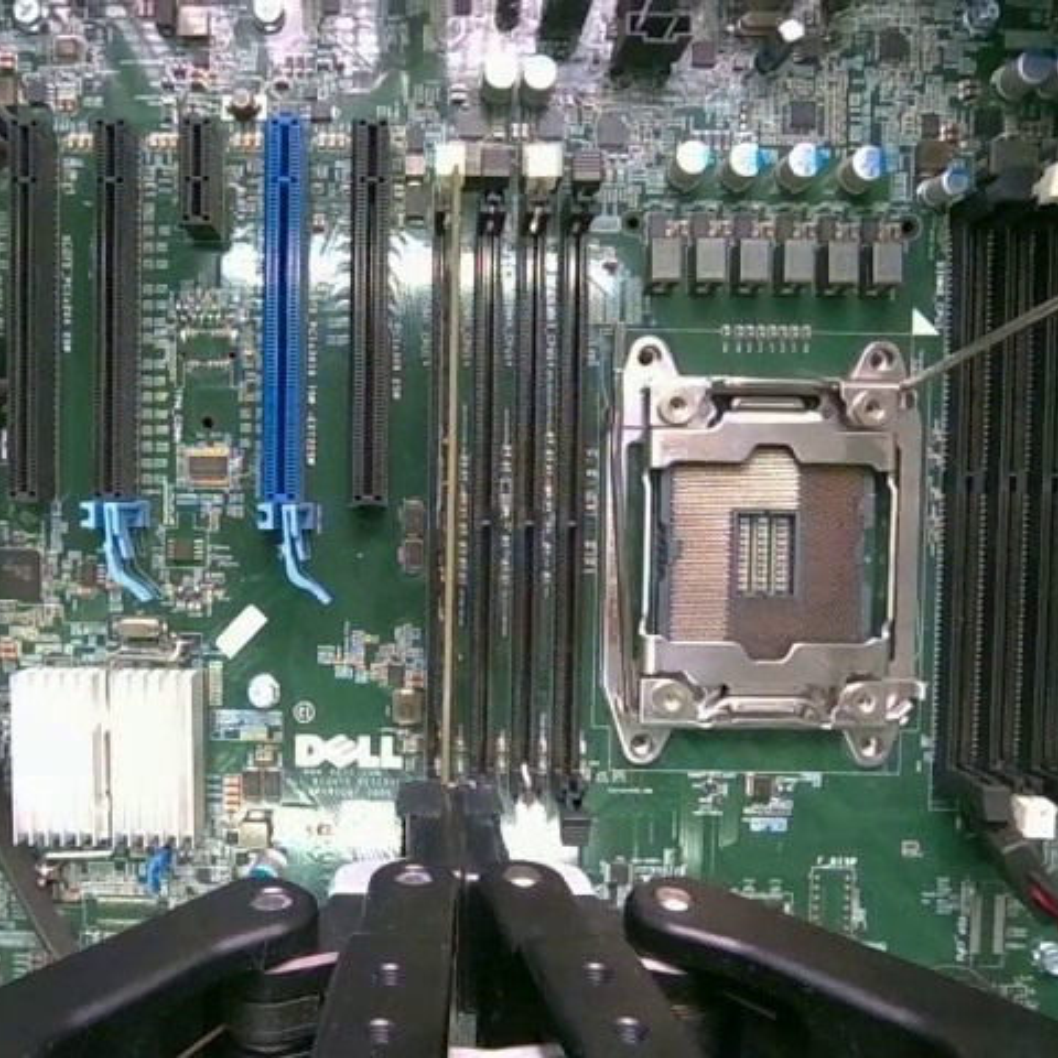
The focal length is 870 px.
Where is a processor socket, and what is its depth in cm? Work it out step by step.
Location: (761, 538)
Endpoints: (761, 727), (764, 379)
Size in the image = √((764 - 761)² + (727 - 379)²) = 348 px
True size ≈ 8.3 cm
Depth = focal length · true size / size in the image = 870 · 8.3 / 348 = 20.8 cm
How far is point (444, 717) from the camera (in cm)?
20.8
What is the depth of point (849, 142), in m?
0.207
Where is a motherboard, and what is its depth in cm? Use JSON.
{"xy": [461, 419], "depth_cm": 20.8}
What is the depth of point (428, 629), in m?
0.210
